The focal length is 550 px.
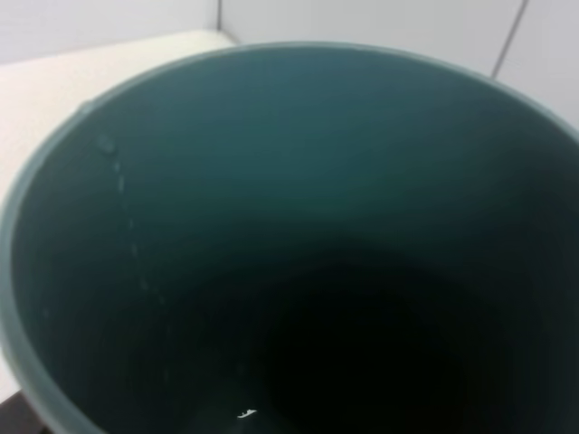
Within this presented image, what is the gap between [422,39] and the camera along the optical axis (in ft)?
1.62

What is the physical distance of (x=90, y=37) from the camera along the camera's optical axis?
0.58 m

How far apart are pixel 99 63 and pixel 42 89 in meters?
0.07

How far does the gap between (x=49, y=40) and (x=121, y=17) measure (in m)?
0.08

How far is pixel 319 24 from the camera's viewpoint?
0.61 m

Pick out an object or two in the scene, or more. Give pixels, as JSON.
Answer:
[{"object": "teal cup", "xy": [298, 226]}]

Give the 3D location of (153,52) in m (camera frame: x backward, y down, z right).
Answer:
(-0.587, -0.174, -0.146)

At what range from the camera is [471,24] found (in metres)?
0.44

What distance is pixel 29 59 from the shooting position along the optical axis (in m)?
0.56

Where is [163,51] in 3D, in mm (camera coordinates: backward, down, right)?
(-593, -177, -137)

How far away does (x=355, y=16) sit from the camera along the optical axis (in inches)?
21.92

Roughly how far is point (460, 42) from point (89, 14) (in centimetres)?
37.4

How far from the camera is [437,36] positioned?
47.7cm

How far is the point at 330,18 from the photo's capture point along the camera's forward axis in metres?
0.59
